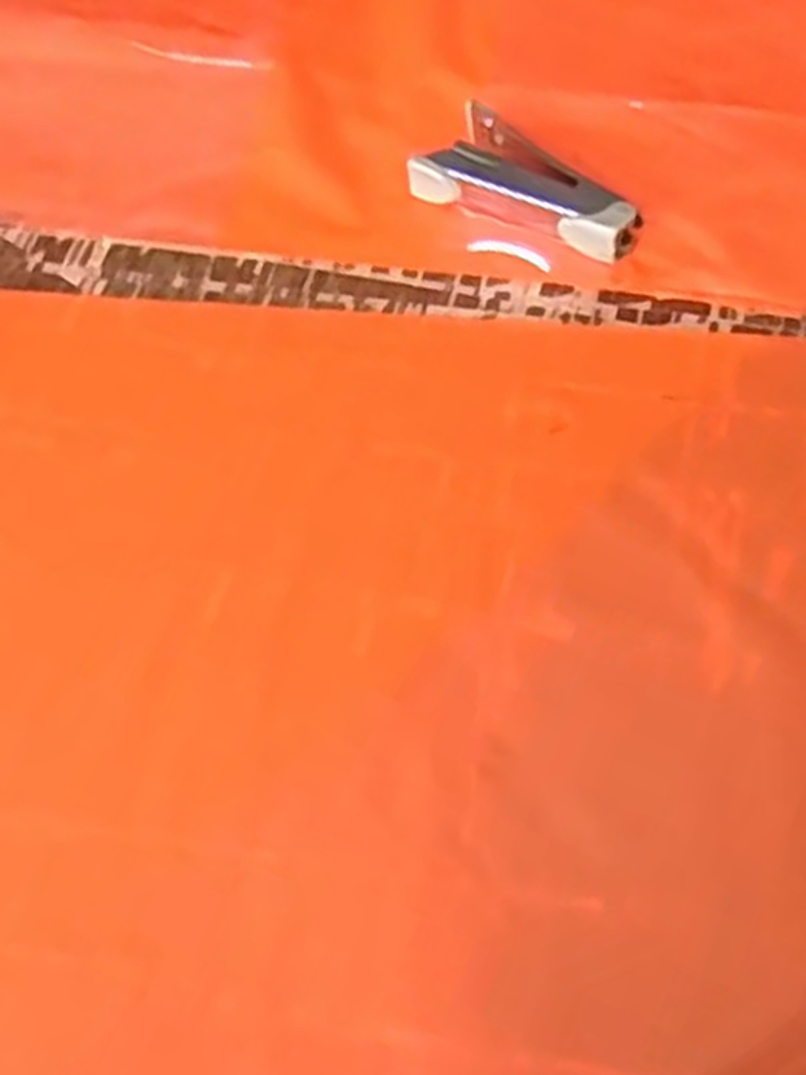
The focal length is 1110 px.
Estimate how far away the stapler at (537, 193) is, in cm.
43.4
